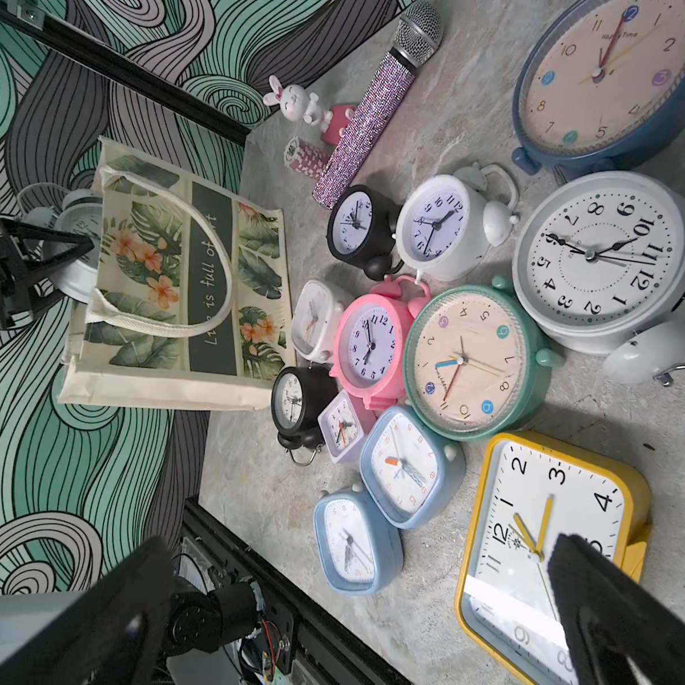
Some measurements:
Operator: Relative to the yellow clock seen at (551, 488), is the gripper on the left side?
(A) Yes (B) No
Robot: A
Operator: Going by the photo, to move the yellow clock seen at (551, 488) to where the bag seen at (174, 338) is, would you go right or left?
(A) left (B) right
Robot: A
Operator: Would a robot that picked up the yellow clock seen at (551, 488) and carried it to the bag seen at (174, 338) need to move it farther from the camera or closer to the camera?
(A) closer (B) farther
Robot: B
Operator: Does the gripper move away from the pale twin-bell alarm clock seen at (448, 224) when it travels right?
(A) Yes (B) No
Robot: B
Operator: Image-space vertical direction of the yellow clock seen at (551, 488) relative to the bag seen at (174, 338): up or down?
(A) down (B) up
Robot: A
